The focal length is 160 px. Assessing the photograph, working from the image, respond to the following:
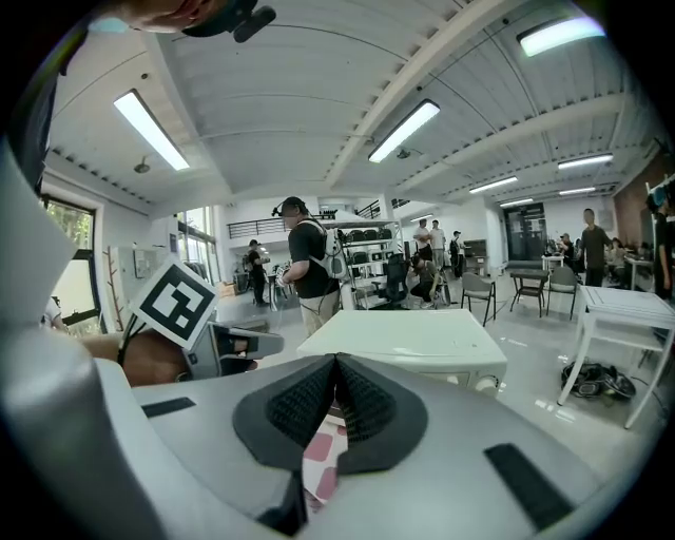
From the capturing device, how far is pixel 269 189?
272.1cm

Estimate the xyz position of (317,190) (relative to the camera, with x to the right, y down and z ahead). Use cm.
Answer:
(-41.0, -175.7, 308.8)

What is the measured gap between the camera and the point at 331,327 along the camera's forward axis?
0.430 metres

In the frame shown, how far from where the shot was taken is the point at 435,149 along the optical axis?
6.857ft

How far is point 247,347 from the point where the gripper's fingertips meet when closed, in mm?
115

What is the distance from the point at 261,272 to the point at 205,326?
13.016 ft

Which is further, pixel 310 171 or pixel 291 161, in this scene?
pixel 310 171

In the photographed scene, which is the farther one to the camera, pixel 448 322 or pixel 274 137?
pixel 274 137

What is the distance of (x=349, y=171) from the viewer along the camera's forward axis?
112.12 inches

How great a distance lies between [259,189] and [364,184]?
7.632 ft

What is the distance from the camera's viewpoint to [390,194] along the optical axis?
3664 mm

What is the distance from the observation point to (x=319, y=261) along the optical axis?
3.936ft

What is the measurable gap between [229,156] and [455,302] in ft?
15.811

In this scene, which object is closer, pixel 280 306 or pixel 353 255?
pixel 353 255

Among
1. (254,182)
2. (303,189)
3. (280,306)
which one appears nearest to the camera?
(254,182)

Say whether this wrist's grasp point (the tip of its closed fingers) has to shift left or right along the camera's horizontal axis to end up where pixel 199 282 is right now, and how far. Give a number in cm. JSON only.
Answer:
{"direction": "left", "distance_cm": 12.3}

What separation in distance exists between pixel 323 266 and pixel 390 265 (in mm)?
1681

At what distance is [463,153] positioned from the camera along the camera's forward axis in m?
1.996

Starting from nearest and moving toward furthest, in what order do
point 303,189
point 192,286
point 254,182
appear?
point 192,286 < point 254,182 < point 303,189

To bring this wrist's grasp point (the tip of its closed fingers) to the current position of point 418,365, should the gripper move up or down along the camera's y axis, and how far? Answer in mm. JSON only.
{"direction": "down", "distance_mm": 104}

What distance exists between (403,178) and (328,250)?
3393 millimetres

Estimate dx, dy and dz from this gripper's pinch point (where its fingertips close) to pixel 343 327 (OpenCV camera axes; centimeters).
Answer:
(2.3, 9.5, 31.6)

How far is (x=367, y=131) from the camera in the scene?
152.8cm

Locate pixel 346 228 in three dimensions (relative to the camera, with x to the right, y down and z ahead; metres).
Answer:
(0.188, -0.959, 3.254)

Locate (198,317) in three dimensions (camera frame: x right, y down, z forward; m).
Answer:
(-0.125, 0.040, 0.113)

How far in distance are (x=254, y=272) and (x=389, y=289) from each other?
306.6cm

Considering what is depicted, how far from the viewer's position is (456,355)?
0.224 metres
